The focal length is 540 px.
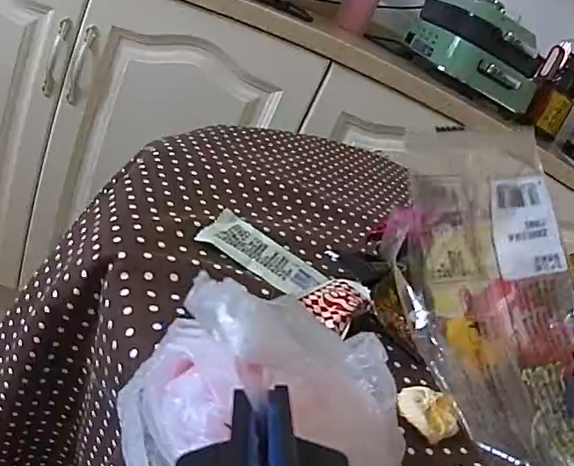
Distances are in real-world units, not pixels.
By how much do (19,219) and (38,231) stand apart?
45 millimetres

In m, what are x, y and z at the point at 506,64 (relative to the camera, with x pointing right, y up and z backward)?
(0.432, 0.334, -0.968)

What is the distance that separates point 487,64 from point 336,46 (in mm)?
336

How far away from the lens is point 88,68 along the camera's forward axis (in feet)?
2.760

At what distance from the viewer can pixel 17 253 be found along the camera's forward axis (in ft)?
3.303

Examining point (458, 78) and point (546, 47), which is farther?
point (546, 47)

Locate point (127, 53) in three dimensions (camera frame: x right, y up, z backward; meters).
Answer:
(-0.259, 0.299, -0.832)

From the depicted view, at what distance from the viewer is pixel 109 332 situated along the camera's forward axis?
0.766 ft

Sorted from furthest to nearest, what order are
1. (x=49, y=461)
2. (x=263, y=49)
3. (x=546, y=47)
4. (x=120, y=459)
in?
(x=546, y=47)
(x=263, y=49)
(x=49, y=461)
(x=120, y=459)

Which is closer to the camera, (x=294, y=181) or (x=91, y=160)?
(x=294, y=181)

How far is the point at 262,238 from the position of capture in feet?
1.057

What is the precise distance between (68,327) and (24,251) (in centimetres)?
83.0

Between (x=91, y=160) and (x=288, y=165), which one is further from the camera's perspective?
(x=91, y=160)

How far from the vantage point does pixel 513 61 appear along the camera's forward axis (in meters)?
0.965

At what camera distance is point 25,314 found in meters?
0.312

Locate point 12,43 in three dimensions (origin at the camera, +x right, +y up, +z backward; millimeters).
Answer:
(-466, 336, -810)

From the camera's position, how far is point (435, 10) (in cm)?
108.0

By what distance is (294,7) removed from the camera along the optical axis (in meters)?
1.064

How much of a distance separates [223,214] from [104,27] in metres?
0.641

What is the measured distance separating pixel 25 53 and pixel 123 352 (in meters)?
0.796

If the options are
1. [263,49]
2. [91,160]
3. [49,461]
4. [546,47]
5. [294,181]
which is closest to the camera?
[49,461]

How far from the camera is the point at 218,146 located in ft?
1.421

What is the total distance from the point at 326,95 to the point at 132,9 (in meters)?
0.348
